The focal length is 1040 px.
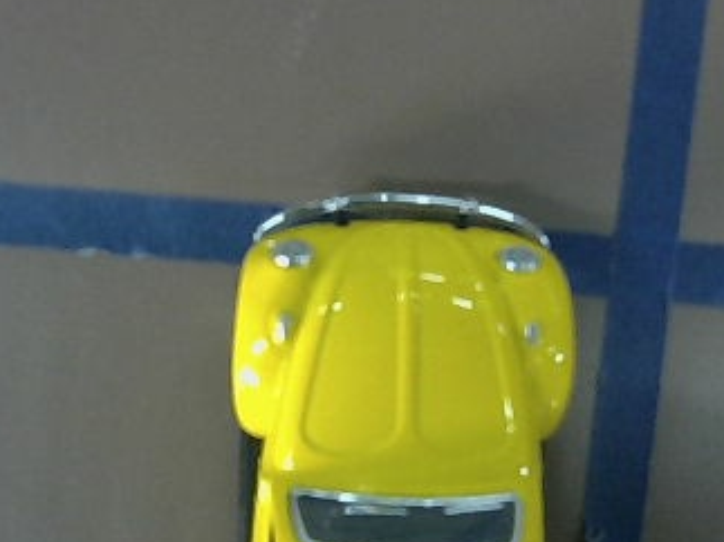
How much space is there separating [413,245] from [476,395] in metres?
0.022

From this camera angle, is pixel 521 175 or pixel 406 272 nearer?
pixel 406 272

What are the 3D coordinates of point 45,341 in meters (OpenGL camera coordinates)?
(-0.050, -0.011, -0.161)

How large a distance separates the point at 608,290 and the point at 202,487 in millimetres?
72

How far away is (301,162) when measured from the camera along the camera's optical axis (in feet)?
0.527

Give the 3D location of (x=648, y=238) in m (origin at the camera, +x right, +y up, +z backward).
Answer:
(0.045, 0.005, -0.165)

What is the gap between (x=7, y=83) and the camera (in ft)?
0.515

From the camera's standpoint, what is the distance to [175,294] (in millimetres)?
162

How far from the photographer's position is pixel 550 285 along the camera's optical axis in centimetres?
14.1

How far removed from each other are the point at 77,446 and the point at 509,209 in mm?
78

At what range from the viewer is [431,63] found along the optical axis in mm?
160

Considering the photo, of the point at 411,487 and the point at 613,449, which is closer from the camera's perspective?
the point at 411,487

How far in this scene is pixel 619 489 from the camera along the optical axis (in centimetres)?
16.8

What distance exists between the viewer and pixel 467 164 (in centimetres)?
16.2

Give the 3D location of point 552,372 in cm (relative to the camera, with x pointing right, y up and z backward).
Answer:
(2.5, -1.4, -14.0)

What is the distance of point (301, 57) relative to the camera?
159 mm

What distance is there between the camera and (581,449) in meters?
0.167

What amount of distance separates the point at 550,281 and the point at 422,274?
1.8cm

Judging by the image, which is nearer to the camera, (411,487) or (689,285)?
(411,487)

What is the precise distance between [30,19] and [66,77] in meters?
0.010

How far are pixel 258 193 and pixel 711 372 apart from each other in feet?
0.253
